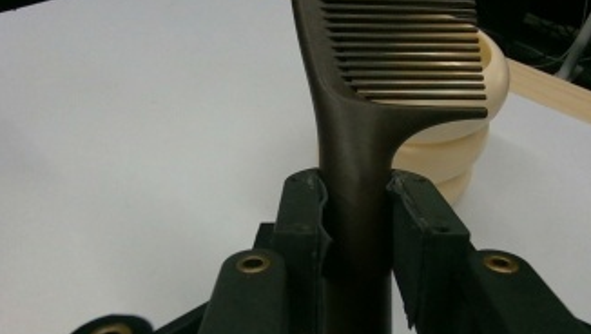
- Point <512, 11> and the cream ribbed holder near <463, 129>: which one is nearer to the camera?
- the cream ribbed holder near <463, 129>
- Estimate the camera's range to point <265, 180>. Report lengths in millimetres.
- 271 millimetres
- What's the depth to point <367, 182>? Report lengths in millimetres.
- 80 millimetres
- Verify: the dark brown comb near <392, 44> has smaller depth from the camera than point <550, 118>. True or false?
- true
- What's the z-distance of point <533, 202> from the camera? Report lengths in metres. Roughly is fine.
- 0.25 metres
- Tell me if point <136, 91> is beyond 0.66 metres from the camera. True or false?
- false
